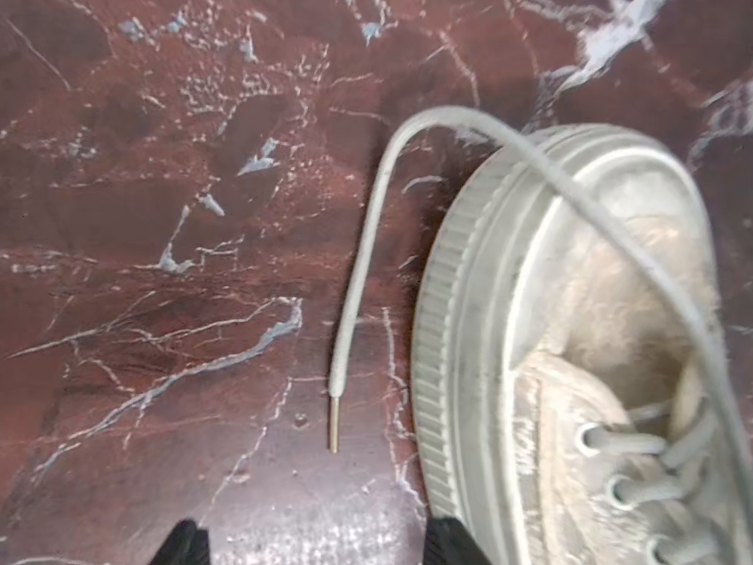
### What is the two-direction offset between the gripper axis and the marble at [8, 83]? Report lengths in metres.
left by 0.093 / up by 0.062

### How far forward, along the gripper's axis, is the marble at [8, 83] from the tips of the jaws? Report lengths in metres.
0.096

